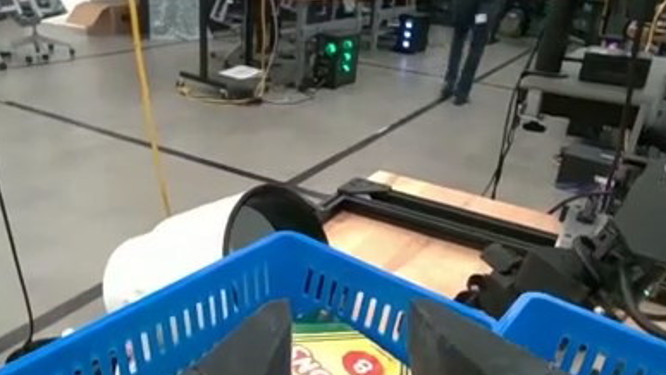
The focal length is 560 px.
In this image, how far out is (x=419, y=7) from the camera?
6.509 m

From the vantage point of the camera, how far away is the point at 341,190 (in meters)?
0.809

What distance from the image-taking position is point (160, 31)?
598.9cm

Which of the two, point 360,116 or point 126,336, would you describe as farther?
point 360,116

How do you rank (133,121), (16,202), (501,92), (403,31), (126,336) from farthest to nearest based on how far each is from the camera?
(403,31) > (501,92) > (133,121) > (16,202) > (126,336)

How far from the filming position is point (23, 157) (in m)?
3.091

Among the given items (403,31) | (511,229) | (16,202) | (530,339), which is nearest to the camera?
(530,339)

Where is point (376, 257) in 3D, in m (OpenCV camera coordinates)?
(0.051, 0.085, 0.676)

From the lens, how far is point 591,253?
47.3cm

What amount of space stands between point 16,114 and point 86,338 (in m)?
4.211

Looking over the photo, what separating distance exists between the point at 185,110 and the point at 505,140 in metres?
3.286

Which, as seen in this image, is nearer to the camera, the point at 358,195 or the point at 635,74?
the point at 358,195

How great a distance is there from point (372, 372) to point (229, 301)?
2.69 inches

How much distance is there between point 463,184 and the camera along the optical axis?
10.474 ft

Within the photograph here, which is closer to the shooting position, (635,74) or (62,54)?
(635,74)

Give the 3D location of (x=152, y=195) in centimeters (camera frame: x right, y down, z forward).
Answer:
(-92.0, 4.1, 278.7)

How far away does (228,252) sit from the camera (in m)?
0.336

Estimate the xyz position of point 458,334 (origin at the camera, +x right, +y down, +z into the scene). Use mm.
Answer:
(20, 23, 88)

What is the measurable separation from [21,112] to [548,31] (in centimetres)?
378.9

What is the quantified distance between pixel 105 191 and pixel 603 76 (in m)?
2.409

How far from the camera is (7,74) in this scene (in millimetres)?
4711

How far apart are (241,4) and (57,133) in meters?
1.986

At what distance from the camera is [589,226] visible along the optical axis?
755mm
